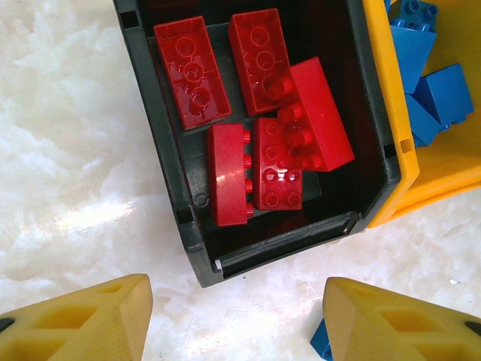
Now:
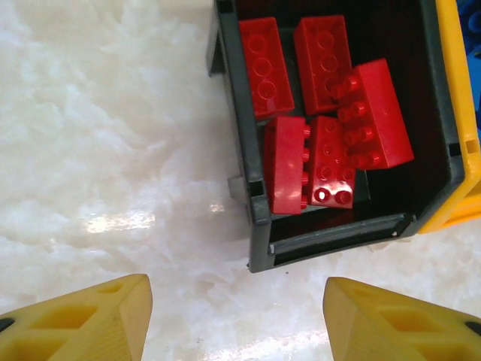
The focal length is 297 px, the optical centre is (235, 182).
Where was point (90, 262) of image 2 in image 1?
[36, 293]
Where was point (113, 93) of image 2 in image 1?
[37, 112]
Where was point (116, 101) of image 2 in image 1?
[40, 120]
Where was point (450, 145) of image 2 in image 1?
[385, 147]
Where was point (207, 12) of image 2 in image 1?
hidden
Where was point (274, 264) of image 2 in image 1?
[224, 277]
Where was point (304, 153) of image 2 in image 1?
[245, 160]
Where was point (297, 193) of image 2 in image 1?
[241, 203]
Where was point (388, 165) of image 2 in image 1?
[329, 168]
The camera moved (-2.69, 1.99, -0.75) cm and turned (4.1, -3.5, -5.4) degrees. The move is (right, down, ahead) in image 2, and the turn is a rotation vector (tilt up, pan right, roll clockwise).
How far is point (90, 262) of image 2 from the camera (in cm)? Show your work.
In image 1: (36, 293)
Lens distortion: small
With the camera's turn undone = (36, 293) rotated by (-4.1, 3.5, 5.4) degrees = (46, 295)
Parallax in x = 46 - 90 = -44 px
Pixels from centre = 46 - 235 = -189 px
Depth = (focal length * move right - pixels from centre * move ahead) / parallax = (297 * (-2.69) - (-189) * (-0.75)) / (-44) = (-798.93 - 141.75) / (-44) = -940.68 / (-44) = 21.4 cm
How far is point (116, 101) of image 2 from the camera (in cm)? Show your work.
In image 1: (40, 120)
Lens distortion: small
With the camera's turn undone = (40, 120) rotated by (-4.1, 3.5, 5.4) degrees = (73, 127)
Parallax in x = 73 - 116 = -43 px
Pixels from centre = 73 - 235 = -162 px
Depth = (focal length * move right - pixels from centre * move ahead) / parallax = (297 * (-2.69) - (-162) * (-0.75)) / (-43) = (-798.93 - 121.5) / (-43) = -920.43 / (-43) = 21.4 cm
